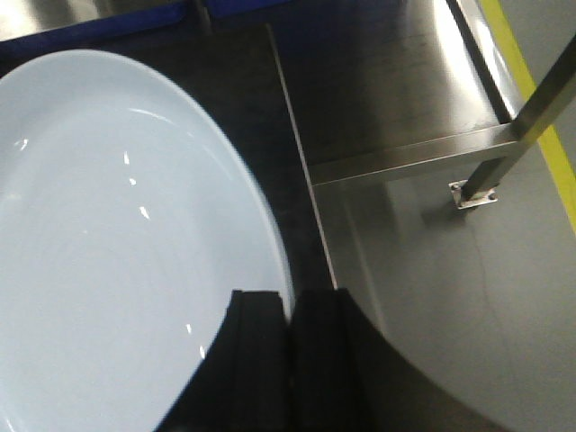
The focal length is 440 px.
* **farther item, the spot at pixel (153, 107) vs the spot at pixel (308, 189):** spot at pixel (308, 189)
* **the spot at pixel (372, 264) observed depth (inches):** 44.5
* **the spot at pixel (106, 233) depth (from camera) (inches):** 7.3
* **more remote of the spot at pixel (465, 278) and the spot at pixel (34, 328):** spot at pixel (465, 278)
